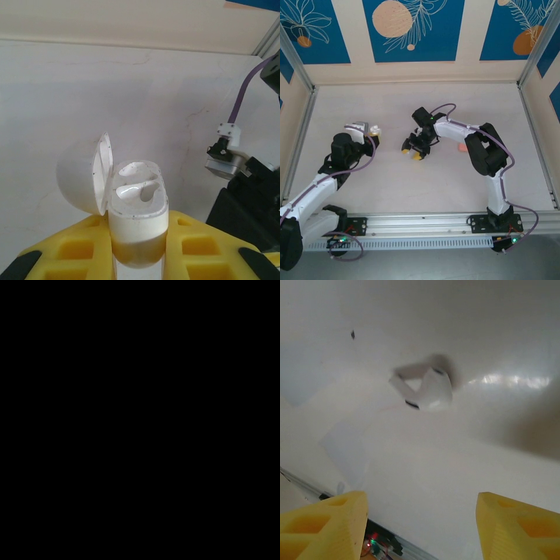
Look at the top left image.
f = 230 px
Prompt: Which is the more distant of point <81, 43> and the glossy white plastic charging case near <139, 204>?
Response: Point <81, 43>

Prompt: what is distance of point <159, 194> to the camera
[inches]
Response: 3.1 inches

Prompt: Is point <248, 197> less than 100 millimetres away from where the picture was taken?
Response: No

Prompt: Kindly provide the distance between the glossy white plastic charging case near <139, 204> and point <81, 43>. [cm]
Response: 50.8 centimetres

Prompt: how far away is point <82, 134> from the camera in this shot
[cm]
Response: 32.9 centimetres

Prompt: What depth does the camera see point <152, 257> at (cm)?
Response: 7.3 centimetres

